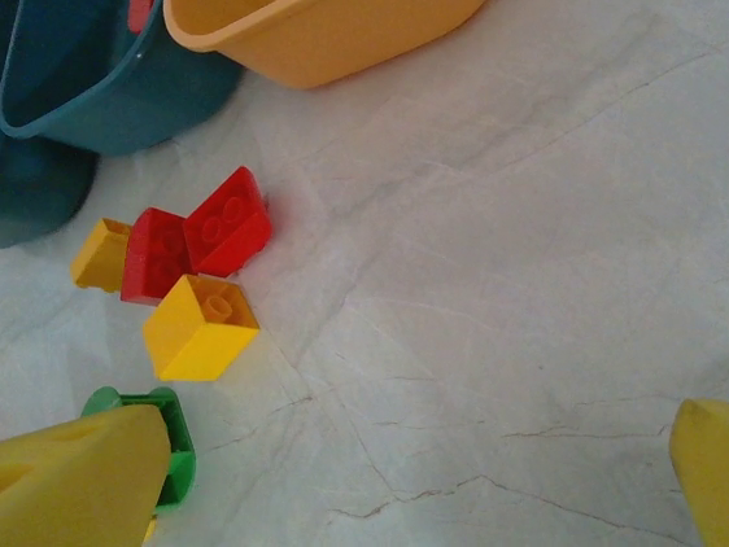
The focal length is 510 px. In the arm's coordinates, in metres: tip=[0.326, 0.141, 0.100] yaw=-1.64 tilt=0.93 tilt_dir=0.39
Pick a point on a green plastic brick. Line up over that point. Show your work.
Green plastic brick: at (179, 451)
Going straight down, the gripper lands at: (556, 423)
Gap right in the picture ≈ -0.182 m
Gap up in the picture ≈ -0.012 m
Picture right, in the arm's axes = (cos(yaw), sin(yaw)) = (cos(-1.64), sin(-1.64)) = (-0.069, -0.998)
Picture up, in the arm's axes = (-sin(yaw), cos(yaw)) = (0.998, -0.069)
Move = gap right × picture right + gap up × picture up = -0.182 × (-0.069, -0.998) + (-0.012) × (0.998, -0.069) = (0.001, 0.182) m
Target = tip + move = (0.326, 0.141) + (0.001, 0.182) = (0.327, 0.323) m
Distance to move = √(0.001² + 0.182²) = 0.182 m
Lined up to begin with (within 0.02 m)? 0.182 ≥ 0.02, so no
